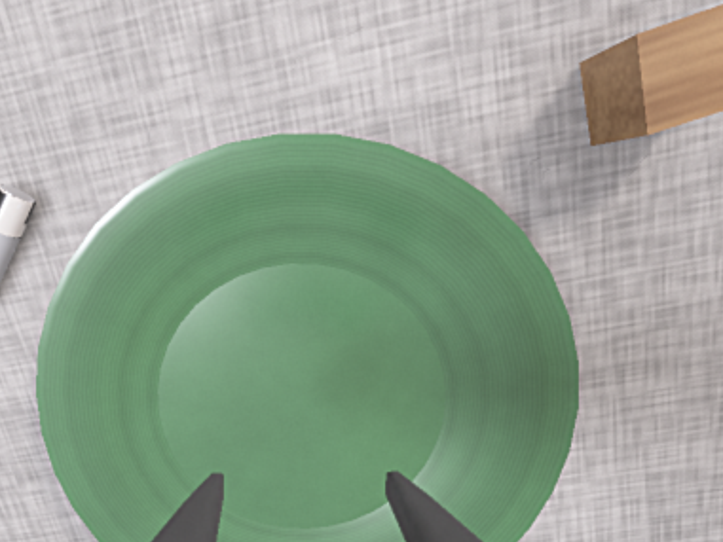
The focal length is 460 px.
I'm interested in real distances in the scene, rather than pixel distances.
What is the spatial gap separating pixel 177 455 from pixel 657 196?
0.224 meters

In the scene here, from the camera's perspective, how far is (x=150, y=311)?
0.580ft

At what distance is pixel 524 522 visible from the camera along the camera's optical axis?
0.202 meters

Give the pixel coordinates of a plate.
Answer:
[306,372]

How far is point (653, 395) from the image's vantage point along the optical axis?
221 millimetres

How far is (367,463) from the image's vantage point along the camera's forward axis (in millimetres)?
204

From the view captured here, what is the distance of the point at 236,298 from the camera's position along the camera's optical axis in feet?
0.609

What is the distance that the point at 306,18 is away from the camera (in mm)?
180

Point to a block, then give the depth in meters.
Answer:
(668, 74), 0.171 meters

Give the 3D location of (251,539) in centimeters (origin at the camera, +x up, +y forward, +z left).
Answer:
(-12.7, 19.9, 5.3)

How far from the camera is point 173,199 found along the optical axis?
16.6cm

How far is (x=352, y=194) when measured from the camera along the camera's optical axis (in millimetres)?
177

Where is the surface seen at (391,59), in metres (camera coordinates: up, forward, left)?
(0.076, 0.187, -0.008)
